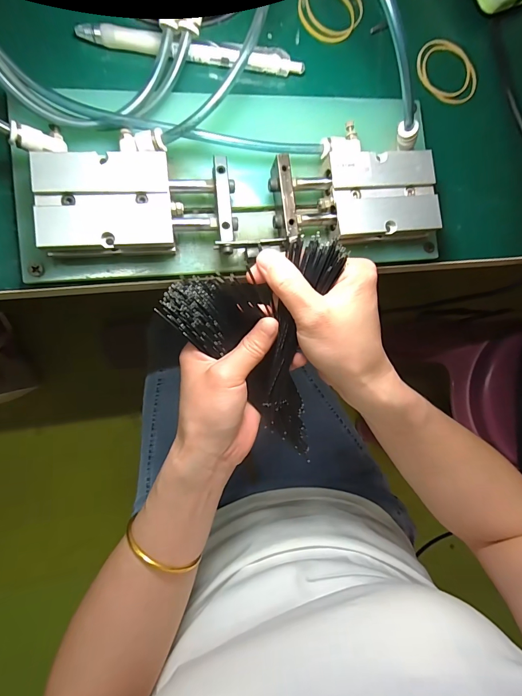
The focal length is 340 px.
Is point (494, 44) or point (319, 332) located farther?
point (494, 44)

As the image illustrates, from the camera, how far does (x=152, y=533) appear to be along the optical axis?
0.227 m

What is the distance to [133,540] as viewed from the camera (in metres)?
0.232

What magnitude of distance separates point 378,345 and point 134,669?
0.882ft

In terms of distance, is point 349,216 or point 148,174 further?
point 349,216

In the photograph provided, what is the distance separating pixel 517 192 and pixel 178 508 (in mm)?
350

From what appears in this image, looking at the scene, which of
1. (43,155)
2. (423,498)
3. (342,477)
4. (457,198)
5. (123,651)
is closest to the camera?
(43,155)

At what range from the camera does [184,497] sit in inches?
8.94

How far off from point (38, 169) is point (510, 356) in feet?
2.359

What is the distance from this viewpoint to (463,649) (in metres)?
0.168

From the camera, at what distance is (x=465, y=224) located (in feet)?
0.877

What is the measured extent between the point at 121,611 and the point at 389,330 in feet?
2.807

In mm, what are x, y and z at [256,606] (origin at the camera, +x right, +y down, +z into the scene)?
(-4, 193, 253)

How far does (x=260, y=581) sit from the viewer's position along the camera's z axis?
10.76 inches

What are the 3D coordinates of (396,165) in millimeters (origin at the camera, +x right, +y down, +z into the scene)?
(91, -122, 227)

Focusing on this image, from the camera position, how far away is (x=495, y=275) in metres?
0.312

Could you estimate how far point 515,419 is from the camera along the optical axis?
598 mm

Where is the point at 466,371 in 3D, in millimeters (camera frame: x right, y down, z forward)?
(386, 45, 638)

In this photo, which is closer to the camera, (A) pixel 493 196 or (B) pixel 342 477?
(A) pixel 493 196

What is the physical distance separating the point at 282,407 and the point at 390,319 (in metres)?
0.750

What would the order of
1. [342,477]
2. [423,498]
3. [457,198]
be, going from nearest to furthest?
[457,198] → [423,498] → [342,477]

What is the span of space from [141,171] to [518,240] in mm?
286

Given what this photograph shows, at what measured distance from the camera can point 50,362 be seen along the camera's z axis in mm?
869
